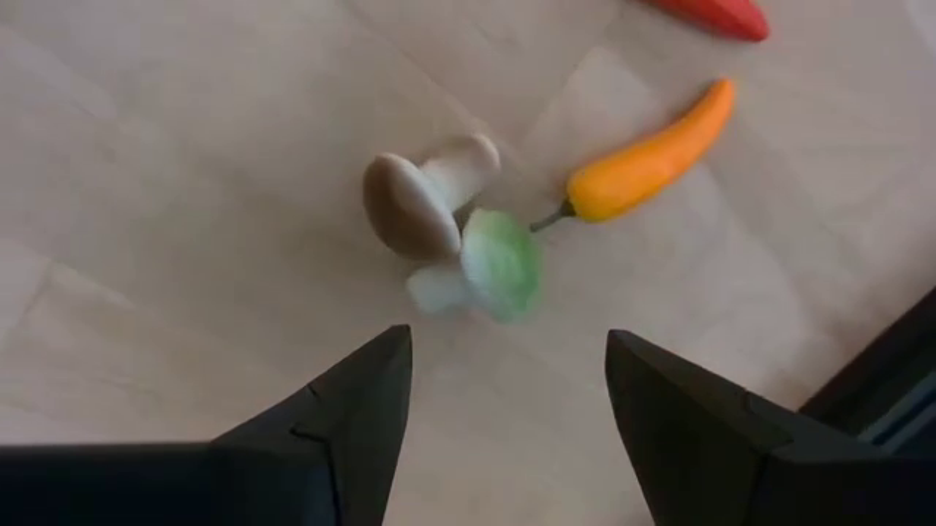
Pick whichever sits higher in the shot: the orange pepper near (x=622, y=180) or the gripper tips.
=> The orange pepper near (x=622, y=180).
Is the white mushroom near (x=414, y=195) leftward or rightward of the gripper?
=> Left.
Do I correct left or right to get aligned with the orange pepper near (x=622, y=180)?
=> Right.
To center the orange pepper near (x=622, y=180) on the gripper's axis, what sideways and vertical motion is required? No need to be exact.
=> 3 cm right, 4 cm up.
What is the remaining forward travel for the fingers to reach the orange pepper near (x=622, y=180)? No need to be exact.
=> Approx. 2 cm.
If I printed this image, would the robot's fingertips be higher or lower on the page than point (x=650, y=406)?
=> Higher.
